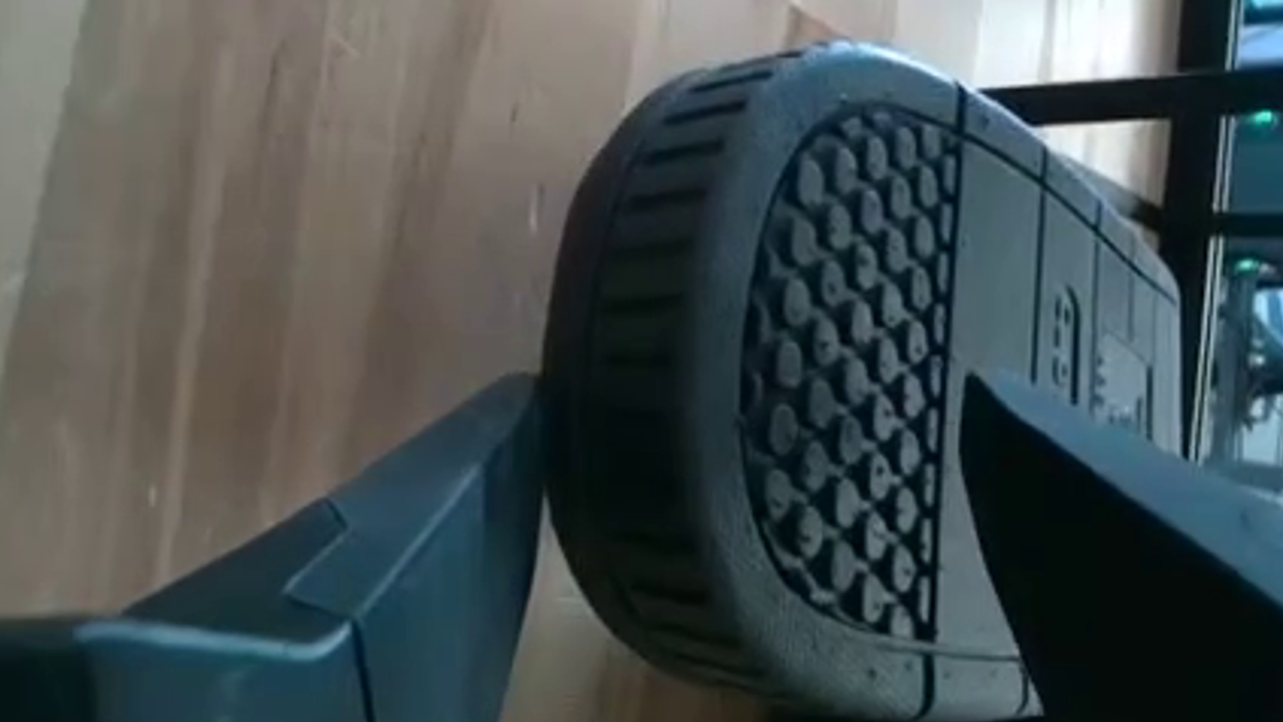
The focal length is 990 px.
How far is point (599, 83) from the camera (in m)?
0.175
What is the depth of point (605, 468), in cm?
9.9
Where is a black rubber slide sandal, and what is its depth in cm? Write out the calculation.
Location: (841, 244)
Edges: (775, 696), (940, 77)
Apparent size = √((940 - 775)² + (696 - 77)²) = 641 px
True size ≈ 7.7 cm
Distance = focal length · true size / apparent size = 990 · 7.7 / 641 = 11.9 cm
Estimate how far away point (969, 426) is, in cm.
10.4
